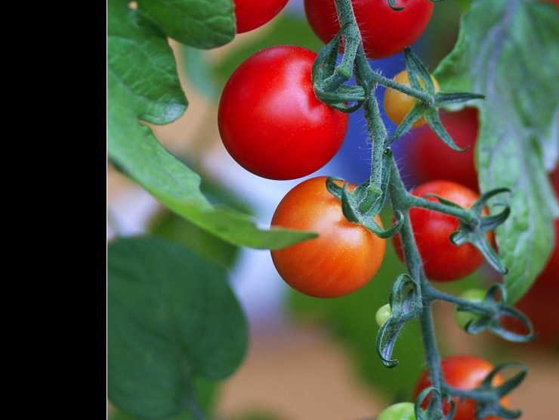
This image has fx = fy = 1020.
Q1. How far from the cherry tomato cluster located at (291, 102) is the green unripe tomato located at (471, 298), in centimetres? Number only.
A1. 7.3

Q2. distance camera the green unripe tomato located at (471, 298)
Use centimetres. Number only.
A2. 24.8

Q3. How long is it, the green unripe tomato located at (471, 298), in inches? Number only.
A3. 0.4

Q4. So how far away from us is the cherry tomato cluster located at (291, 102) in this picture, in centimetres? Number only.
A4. 21.2

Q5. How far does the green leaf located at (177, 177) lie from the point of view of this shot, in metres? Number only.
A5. 0.202

